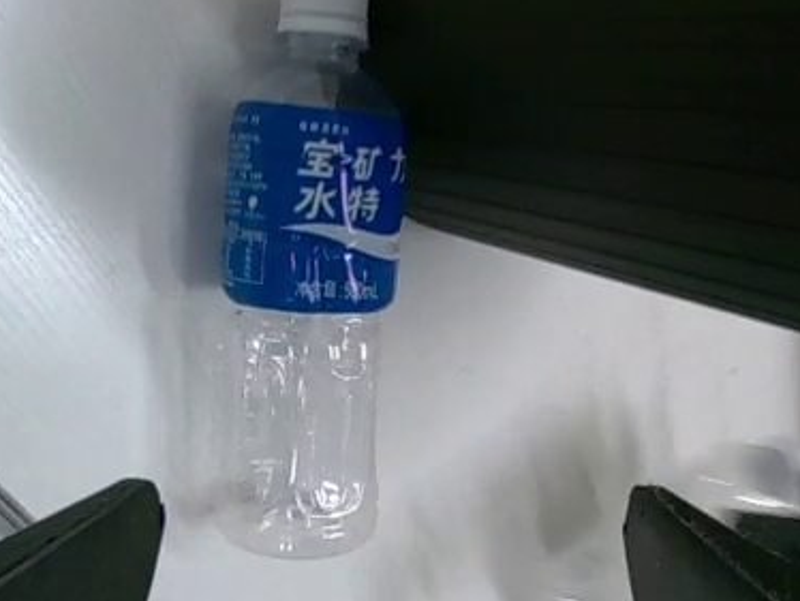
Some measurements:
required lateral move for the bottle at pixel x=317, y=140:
left
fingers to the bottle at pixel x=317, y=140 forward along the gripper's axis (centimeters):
16
